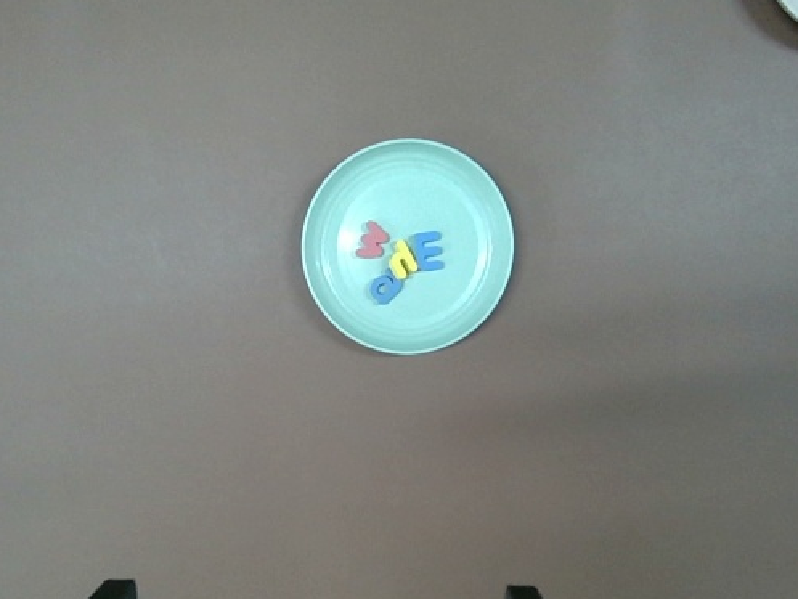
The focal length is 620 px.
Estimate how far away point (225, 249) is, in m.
0.615
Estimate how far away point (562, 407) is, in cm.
63.5
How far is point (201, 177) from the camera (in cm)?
60.3
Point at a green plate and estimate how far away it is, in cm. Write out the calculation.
Position in the image: (400, 301)
Edges: (407, 140), (407, 354)
Span in pixels = 354 − 140 = 214 px
True span ≈ 19.9 cm
Depth = focal length × true span ÷ span in pixels = 620 × 19.9 ÷ 214 = 57.7 cm
